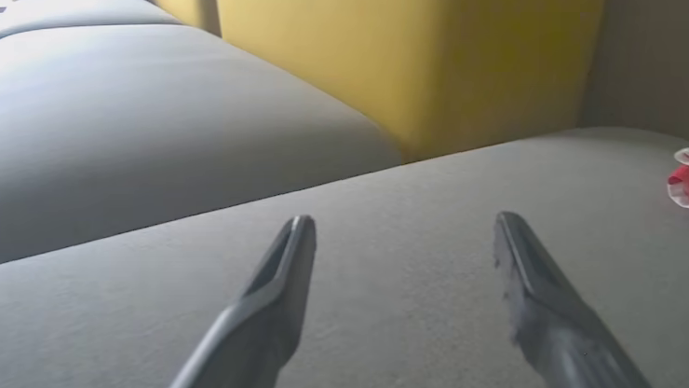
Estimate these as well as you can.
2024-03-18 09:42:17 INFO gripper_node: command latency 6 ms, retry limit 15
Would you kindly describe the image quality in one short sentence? The image is rather soft, with little fine detail visible.
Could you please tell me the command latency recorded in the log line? 6 ms
Estimate how far the spot at (313, 139) lies from the spot at (444, 175) in the physical scene. Report lengths in mm. A rough figure will do. Leave out the unit. 238
Is the yellow backrest at (410, 1) nearer the camera than the spot at (686, 164), or is it the reverse? spot at (686, 164)
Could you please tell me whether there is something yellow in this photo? Yes, there is.
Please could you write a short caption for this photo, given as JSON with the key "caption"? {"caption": "Two gripper fingers above a grey padded seat with a yellow back"}
